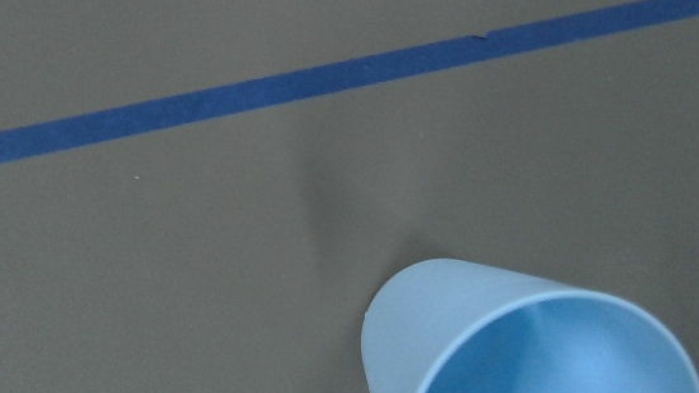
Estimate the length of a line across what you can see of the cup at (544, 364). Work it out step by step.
Real size ≈ 8.9 cm
Endpoints: (364, 364), (691, 364)
Size in pixels = 691 − 364 = 327 px
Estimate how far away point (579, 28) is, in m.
0.221
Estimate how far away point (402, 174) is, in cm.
21.3
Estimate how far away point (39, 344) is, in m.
0.195
